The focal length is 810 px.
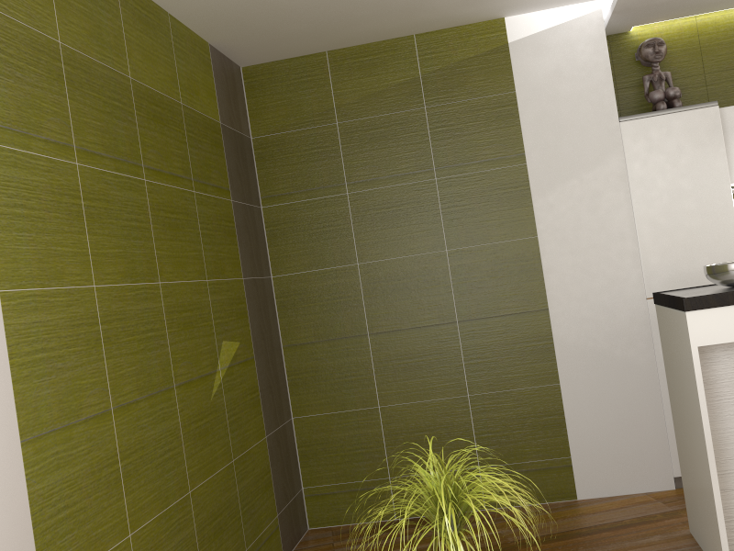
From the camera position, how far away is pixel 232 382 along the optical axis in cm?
391

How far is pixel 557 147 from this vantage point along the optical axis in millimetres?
4539

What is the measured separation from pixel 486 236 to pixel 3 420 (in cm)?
299

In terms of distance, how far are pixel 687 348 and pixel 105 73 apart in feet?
8.19

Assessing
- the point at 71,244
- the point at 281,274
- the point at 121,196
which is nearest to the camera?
the point at 71,244

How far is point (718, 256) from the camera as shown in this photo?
4.40 meters

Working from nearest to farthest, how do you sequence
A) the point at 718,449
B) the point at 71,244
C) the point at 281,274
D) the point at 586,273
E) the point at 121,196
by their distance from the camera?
the point at 71,244 < the point at 121,196 < the point at 718,449 < the point at 586,273 < the point at 281,274

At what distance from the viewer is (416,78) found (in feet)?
15.3

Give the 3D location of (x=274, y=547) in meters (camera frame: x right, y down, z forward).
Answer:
(-0.47, 1.38, 4.16)

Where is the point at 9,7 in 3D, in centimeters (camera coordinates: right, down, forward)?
(-108, -81, 250)

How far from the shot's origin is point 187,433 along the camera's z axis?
3.32 metres

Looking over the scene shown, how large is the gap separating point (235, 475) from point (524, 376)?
1737mm

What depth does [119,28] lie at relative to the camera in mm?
3247

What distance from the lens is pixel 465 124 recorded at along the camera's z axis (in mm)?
4621

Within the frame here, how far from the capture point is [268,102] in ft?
15.8

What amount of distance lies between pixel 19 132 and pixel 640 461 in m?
3.58

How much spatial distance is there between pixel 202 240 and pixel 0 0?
1529mm

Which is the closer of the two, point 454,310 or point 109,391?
point 109,391

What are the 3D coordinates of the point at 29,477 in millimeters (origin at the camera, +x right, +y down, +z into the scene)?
(-919, 552, 2254)

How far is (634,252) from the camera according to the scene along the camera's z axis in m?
4.48

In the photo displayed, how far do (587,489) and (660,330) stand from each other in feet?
4.02

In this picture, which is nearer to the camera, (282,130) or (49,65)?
(49,65)
